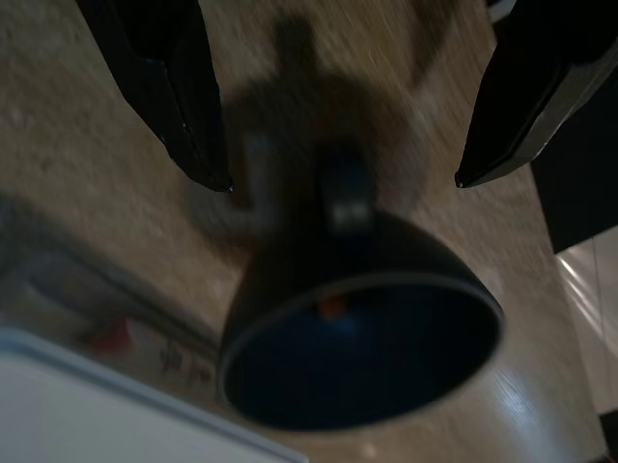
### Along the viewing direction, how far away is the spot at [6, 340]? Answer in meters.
Around 0.118m.

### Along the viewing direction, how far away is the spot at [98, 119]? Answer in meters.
Around 0.125m.

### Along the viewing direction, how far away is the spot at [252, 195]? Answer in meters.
Around 0.155m.

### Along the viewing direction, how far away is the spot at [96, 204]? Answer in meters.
Around 0.145m.

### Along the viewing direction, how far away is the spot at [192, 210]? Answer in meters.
Around 0.155m.

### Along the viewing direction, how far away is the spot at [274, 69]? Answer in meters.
Around 0.126m.

